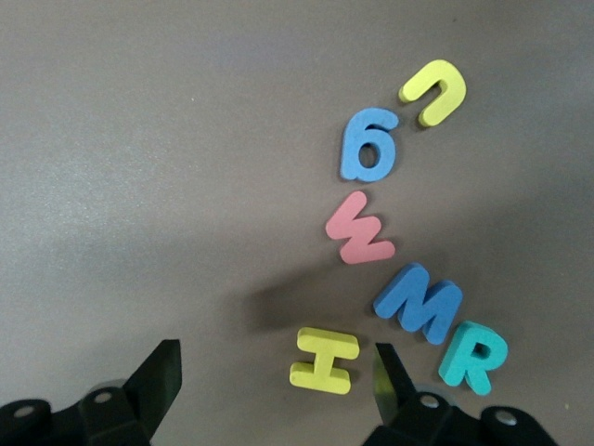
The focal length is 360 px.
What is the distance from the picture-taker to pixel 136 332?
0.19 m

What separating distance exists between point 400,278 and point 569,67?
0.12 metres

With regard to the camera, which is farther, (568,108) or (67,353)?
(67,353)

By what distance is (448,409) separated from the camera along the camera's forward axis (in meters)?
0.10

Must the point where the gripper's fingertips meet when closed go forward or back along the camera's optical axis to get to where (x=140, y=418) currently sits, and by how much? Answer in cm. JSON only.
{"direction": "back", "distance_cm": 5.0}

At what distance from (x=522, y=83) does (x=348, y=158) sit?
0.285 feet

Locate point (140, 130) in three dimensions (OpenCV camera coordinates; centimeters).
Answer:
(-7.5, -4.5, 16.9)

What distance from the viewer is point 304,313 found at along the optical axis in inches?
7.24

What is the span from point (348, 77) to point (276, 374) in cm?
15.3

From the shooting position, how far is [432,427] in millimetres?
95

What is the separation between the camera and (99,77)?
164 mm

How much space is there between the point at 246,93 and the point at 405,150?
78mm

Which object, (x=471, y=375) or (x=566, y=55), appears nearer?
(x=566, y=55)

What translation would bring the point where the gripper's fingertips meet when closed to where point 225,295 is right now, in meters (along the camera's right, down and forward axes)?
(-0.028, -0.028, 0.018)

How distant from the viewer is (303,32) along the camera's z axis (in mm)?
160

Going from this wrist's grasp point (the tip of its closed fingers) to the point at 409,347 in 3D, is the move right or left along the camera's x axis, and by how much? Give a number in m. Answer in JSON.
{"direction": "right", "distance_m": 0.067}

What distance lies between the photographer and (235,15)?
159 mm

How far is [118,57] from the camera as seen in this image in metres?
0.16

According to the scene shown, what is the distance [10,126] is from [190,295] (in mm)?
116

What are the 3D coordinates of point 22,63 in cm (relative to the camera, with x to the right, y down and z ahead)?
(-12.7, -7.5, 16.4)

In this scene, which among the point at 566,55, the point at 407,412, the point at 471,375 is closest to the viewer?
the point at 407,412

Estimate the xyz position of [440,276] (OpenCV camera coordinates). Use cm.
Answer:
(7.0, 2.5, 17.9)

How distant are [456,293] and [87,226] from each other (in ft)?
0.60

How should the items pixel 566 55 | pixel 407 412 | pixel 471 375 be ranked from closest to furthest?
pixel 407 412 → pixel 566 55 → pixel 471 375

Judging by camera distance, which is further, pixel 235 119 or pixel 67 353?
pixel 67 353

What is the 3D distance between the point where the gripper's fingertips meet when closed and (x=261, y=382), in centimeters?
3.6

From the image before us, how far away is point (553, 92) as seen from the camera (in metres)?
0.16
